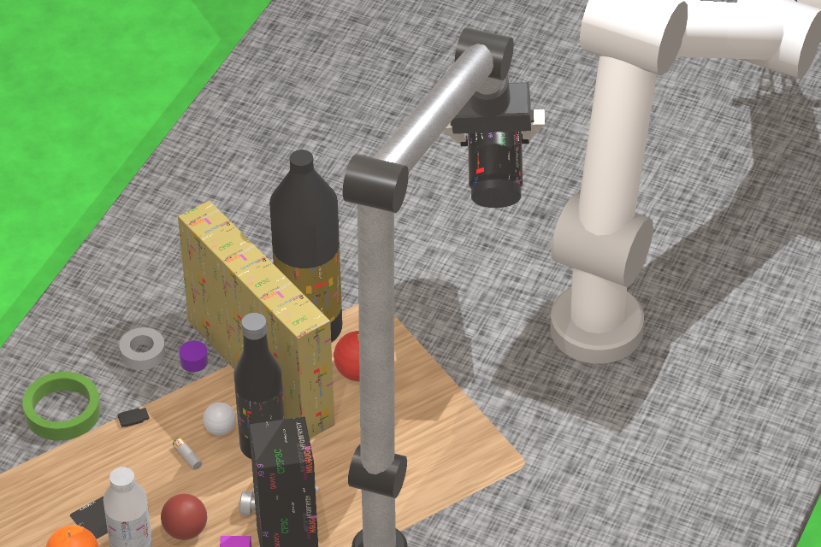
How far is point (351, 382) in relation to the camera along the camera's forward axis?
3463 mm

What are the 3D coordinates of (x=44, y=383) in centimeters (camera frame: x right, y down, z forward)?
(-48.1, 14.4, 343.4)

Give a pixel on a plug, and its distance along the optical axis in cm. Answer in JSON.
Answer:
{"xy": [132, 417], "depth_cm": 341.3}

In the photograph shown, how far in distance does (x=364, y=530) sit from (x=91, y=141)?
75.79 inches

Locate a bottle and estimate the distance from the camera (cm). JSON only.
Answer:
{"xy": [126, 511], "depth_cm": 318.8}

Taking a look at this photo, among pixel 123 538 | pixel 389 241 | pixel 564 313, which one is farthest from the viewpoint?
pixel 564 313

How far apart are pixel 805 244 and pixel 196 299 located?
85.2cm

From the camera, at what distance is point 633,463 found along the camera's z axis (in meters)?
3.362

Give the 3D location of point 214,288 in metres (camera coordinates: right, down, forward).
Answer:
(-0.256, 0.020, 3.408)

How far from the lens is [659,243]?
11.947 ft

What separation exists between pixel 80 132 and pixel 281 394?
1.771m

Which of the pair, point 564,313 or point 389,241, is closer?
point 389,241

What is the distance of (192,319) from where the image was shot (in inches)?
138.78

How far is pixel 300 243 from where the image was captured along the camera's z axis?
3.361 meters

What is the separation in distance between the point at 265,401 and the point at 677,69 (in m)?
0.960

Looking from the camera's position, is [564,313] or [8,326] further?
[8,326]

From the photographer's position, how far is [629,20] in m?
3.162

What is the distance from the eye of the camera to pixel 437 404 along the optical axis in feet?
11.269

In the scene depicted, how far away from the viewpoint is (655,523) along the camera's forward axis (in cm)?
329.3
